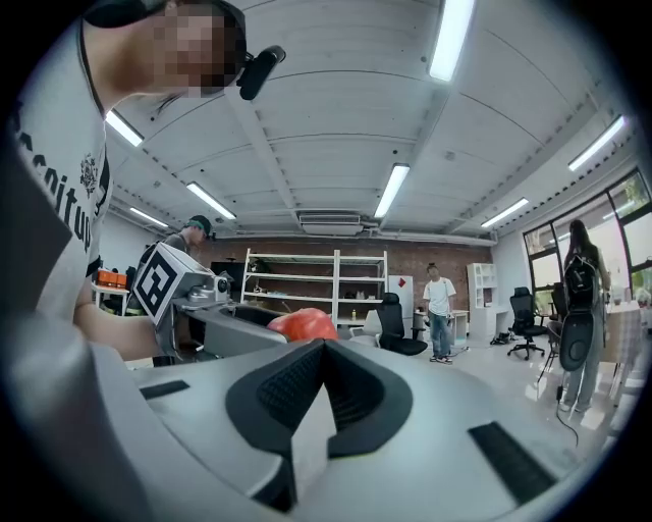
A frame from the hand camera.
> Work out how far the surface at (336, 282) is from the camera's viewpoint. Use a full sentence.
The range from the camera to the surface at (336, 282) is 2.79 m.
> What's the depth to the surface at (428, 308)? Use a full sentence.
Measured from the camera, the surface at (428, 308) is 2.29 m away.
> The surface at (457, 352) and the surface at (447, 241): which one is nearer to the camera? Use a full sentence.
Of the surface at (447, 241) and the surface at (457, 352), the one nearer the lens is the surface at (457, 352).
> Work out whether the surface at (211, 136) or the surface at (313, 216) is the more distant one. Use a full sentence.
Between the surface at (211, 136) and the surface at (313, 216), the one lying at greater depth is the surface at (313, 216).
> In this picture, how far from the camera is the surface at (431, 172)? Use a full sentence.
Along the camera's viewing axis, the surface at (431, 172) is 1.78 m out.
